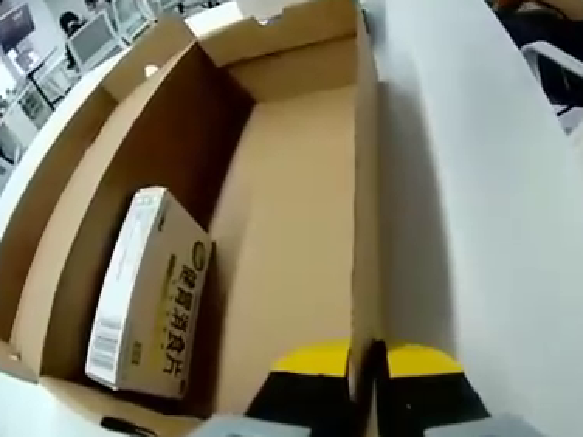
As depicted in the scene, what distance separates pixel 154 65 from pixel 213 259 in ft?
0.703

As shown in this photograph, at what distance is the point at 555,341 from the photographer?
4.73 inches

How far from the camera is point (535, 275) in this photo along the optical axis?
14.3cm

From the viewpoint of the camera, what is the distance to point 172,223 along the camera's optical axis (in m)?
0.197

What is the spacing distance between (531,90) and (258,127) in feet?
0.829

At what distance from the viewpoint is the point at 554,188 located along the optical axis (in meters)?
0.163

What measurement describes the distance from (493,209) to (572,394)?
4.88 inches

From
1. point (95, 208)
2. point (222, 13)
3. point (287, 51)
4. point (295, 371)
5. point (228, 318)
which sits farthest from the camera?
point (222, 13)

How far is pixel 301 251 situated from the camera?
8.11 inches

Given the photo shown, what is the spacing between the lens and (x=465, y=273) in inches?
6.40

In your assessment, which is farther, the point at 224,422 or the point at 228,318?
the point at 228,318

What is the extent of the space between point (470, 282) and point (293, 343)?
0.343 ft

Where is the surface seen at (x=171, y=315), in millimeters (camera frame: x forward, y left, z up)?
(185, 75, -58)

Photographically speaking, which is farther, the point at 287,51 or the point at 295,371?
the point at 287,51

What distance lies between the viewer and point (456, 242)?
174 mm

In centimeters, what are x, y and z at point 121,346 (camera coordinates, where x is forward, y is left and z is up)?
(14.2, 8.9, -6.4)

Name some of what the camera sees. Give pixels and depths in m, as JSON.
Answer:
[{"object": "open brown cardboard shoe box", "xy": [290, 178], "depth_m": 0.243}, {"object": "small white-and-yellow printed carton", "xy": [155, 295], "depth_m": 0.174}, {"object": "white tabletop", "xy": [492, 209], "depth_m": 0.175}]

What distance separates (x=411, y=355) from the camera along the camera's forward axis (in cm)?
8.8
